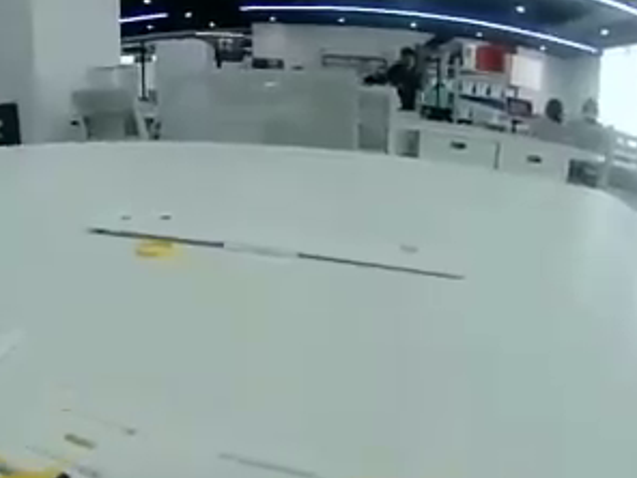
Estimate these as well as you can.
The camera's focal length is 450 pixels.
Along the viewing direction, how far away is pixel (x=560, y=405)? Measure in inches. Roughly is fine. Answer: 6
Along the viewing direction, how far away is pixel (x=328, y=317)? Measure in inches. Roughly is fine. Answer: 8
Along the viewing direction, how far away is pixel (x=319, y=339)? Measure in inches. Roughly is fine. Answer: 8
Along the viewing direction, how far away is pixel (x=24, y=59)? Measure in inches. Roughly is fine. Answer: 78
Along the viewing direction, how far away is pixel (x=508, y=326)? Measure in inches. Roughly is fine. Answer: 9
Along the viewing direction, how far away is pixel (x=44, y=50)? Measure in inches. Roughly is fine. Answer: 80
